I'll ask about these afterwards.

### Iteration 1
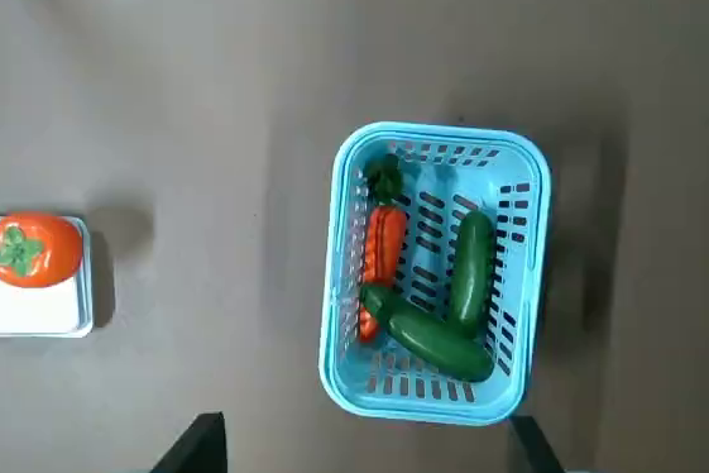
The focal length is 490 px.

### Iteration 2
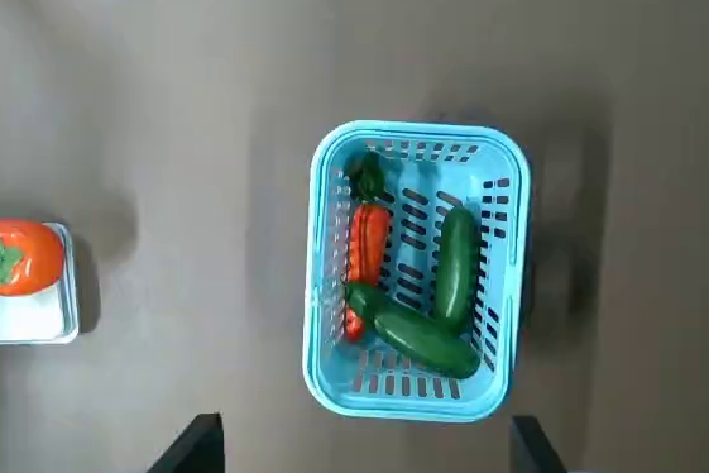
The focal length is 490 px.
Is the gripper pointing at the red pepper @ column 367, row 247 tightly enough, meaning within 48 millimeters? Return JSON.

{"result": true}

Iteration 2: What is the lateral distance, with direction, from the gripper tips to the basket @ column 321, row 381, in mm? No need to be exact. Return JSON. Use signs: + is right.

{"right_mm": -64}

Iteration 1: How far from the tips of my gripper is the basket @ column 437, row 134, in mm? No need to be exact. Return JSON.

{"result_mm": 330}

